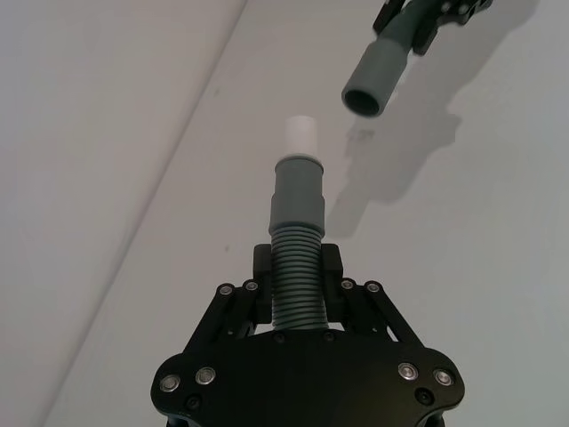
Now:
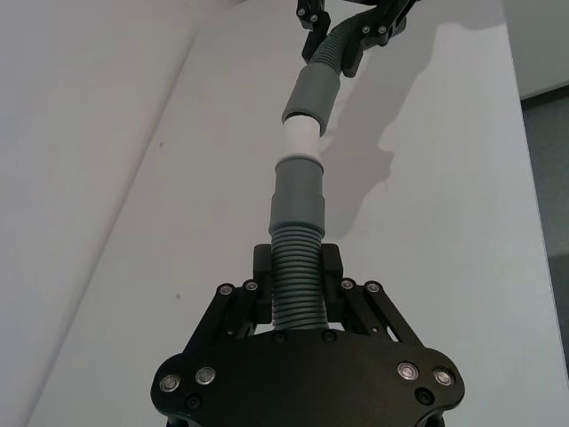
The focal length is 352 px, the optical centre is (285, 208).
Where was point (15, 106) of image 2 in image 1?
[84, 15]
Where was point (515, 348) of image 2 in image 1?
out of view
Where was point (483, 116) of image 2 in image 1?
out of view
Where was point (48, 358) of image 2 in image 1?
[107, 273]
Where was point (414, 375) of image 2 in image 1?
on the gripper
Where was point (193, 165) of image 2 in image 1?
[259, 97]
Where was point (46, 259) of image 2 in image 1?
[108, 179]
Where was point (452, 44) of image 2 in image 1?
out of view
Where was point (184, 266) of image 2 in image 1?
[243, 203]
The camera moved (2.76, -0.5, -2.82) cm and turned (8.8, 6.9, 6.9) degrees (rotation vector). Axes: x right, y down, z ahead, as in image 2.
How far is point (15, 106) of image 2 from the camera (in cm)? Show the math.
Match in image 1: (84, 15)
Lens distortion: small
Corrected for the turn = (84, 15) rotated by (-8.8, -6.9, -6.9) degrees = (20, 95)
Disparity in y = 95 - 106 = -11 px
Pixels from centre = 95 - 208 = -113 px
Depth = (focal length × move down - pixels from centre × move ahead) / disparity = (352 × (-0.5) - (-113) × (-2.82)) / (-11) = (-176 - 318.66) / (-11) = -494.66 / (-11) = 45.0 cm
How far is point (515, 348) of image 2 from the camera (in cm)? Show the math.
Match in image 1: out of view, so can't triangulate
Depth ≈ 23.1 cm
